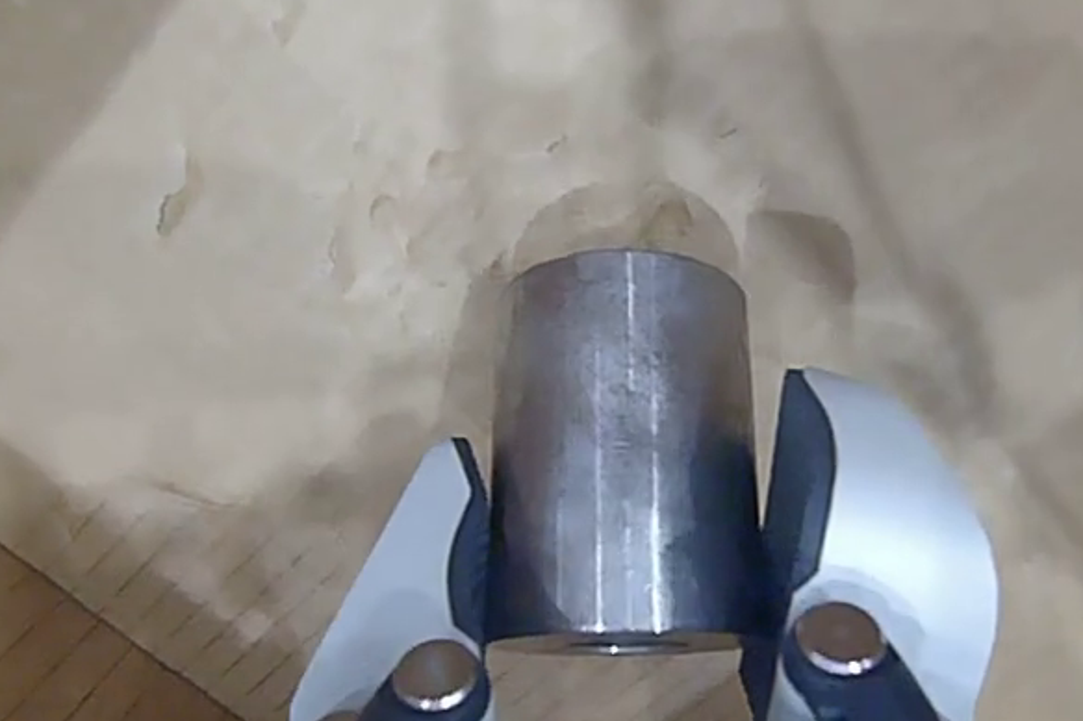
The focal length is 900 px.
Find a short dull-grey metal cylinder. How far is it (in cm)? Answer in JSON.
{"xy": [620, 408], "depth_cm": 10.8}
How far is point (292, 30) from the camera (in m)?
0.141
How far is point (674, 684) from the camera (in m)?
0.184
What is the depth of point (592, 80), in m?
0.144
